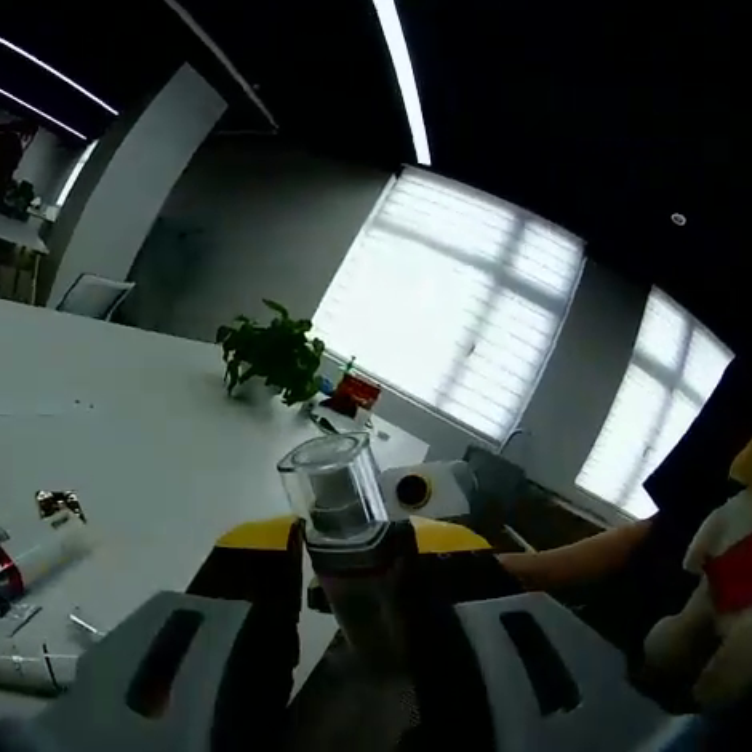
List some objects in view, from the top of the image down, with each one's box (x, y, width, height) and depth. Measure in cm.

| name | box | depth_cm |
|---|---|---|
| office chair | [56, 274, 80, 46] | 102.7 |
| green potted plant | [216, 299, 109, 106] | 103.8 |

